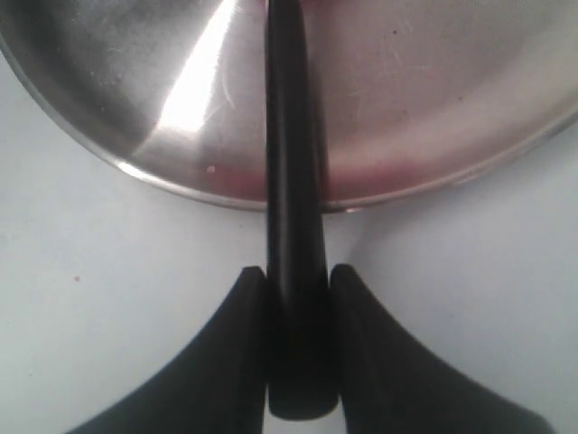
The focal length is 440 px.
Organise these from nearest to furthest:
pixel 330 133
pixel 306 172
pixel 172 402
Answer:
pixel 172 402, pixel 306 172, pixel 330 133

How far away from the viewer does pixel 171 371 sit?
74 mm

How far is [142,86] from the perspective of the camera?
16.7cm

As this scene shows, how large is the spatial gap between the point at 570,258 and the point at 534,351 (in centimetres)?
3.3

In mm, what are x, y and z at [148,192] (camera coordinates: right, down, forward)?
(-52, -2, 166)

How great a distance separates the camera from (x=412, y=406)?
0.207 ft

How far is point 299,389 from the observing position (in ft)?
0.350

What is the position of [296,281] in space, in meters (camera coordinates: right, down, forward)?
(0.002, 0.022, 0.115)

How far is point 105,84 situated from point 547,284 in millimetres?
171

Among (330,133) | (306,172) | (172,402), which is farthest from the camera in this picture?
(330,133)

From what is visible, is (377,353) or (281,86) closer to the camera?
(377,353)

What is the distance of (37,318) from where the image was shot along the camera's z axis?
16.3 cm

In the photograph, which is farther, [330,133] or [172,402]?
[330,133]

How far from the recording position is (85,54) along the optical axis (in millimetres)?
171

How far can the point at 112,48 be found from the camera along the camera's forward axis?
0.561ft

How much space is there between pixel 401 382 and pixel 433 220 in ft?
0.312

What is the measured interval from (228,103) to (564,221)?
0.402 ft

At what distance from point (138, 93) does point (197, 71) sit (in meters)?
0.023

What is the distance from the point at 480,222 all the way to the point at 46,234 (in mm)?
157

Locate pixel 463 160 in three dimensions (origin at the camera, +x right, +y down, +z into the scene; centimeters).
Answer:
(5.9, -1.3, 15.0)

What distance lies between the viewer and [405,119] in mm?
156

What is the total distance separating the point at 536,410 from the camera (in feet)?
0.468

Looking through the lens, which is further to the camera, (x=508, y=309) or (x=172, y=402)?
(x=508, y=309)
